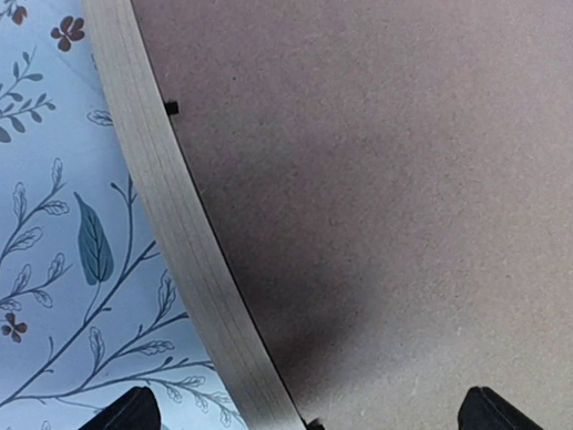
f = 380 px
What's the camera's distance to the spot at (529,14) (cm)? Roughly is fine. Approximately 16 cm.
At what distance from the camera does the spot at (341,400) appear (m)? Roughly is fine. Approximately 0.13 m.
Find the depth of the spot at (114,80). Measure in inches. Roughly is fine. Approximately 4 in.
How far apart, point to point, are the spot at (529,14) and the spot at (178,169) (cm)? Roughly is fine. Approximately 20 cm.
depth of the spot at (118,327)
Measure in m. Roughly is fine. Approximately 0.13 m.
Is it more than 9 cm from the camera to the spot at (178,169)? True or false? True.
